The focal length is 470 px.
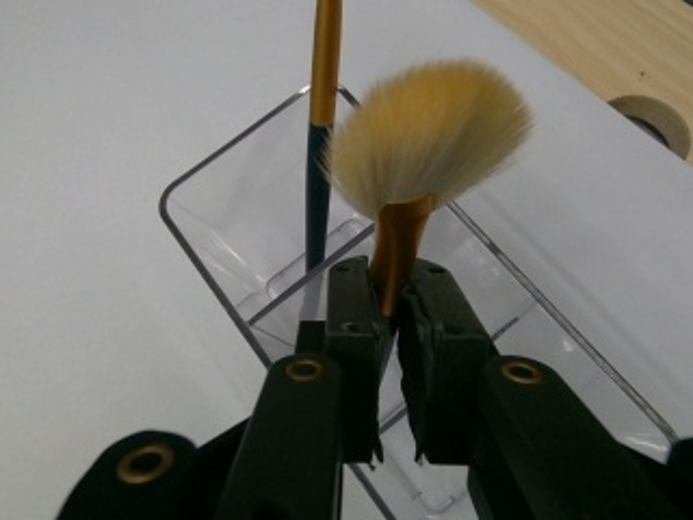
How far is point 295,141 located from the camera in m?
0.146

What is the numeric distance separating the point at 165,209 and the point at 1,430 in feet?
0.566

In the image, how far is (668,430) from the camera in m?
0.189

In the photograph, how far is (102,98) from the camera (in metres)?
0.267

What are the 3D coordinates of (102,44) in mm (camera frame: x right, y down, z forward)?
(-147, -130, 280)

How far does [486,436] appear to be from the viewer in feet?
0.224

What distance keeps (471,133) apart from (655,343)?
17.2 centimetres

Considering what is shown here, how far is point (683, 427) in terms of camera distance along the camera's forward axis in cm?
18.9

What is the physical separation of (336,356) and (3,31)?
1.135 feet

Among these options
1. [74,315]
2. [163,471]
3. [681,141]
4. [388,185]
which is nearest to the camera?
[163,471]

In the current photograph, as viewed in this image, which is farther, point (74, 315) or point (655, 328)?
point (74, 315)

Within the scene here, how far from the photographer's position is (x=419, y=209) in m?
0.083

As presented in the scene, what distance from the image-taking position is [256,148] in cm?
13.5

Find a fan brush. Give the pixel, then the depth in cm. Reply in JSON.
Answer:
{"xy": [421, 152], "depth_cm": 8.0}

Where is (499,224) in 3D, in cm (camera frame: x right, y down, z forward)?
(7.2, -1.7, 22.4)

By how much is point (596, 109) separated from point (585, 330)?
11.2 centimetres

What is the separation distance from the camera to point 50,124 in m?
0.266

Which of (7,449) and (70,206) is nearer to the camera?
(7,449)
